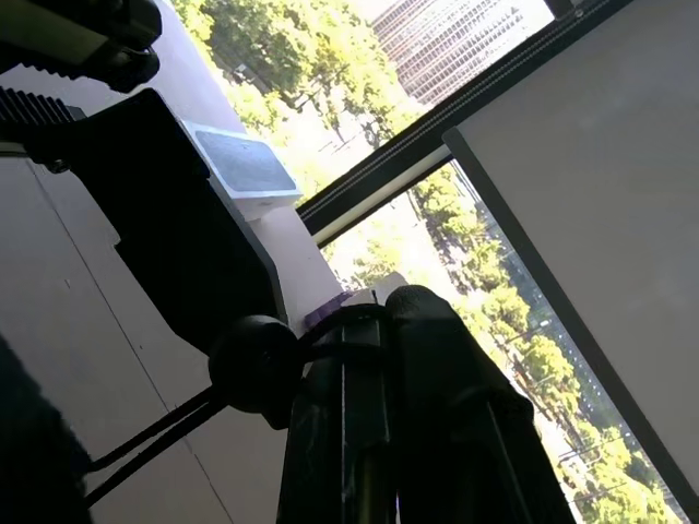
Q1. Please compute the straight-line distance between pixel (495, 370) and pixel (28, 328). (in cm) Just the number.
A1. 24.8

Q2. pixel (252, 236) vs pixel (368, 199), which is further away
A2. pixel (368, 199)

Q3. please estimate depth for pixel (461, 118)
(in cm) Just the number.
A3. 81.3

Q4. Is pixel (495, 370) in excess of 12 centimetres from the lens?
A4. No

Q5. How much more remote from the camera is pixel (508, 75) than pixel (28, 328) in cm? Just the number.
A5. 60.0

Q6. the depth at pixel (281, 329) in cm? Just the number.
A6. 8.6

